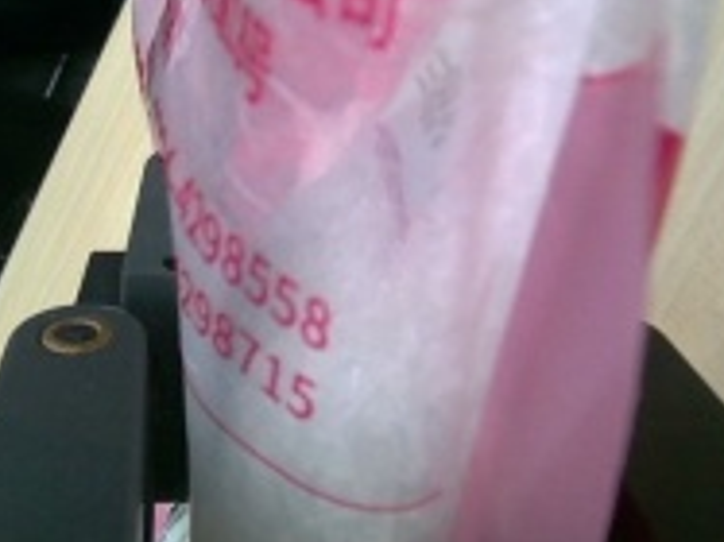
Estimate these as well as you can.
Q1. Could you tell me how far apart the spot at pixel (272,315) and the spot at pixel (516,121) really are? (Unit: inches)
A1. 1.0 in

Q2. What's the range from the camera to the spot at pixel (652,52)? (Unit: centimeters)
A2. 4.9 cm

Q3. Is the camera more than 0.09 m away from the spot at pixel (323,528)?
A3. no

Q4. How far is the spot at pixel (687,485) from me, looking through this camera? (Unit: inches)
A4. 2.6 in

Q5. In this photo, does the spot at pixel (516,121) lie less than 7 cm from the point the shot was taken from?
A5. yes

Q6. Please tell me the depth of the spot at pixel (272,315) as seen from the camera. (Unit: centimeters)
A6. 6.5 cm

